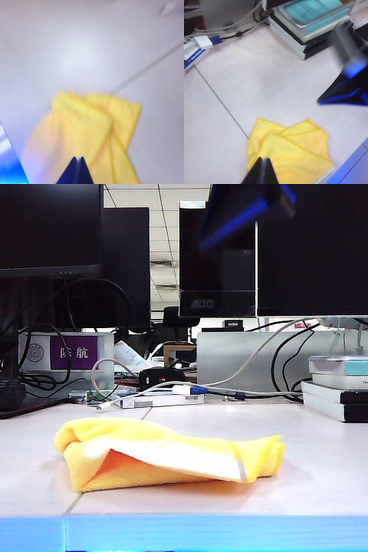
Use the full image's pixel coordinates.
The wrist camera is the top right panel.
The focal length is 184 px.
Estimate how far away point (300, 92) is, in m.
0.587
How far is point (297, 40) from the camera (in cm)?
65.7
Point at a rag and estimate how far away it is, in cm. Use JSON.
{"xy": [288, 154], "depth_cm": 46.2}
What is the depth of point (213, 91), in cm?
54.8
